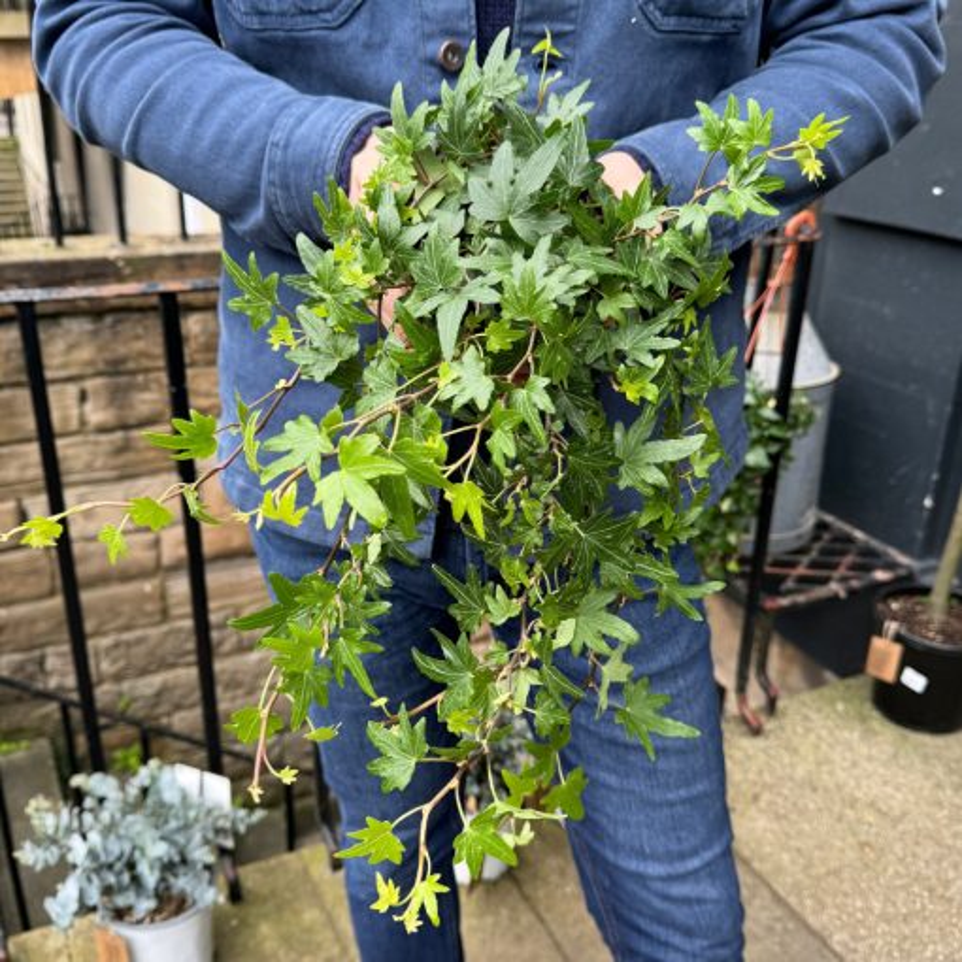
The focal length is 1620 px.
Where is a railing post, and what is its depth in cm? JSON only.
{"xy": [774, 480], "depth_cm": 227.3}
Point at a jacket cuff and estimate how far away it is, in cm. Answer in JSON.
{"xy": [314, 155], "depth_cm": 139.1}
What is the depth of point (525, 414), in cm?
122.8
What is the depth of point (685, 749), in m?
1.563
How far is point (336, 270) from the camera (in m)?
1.271
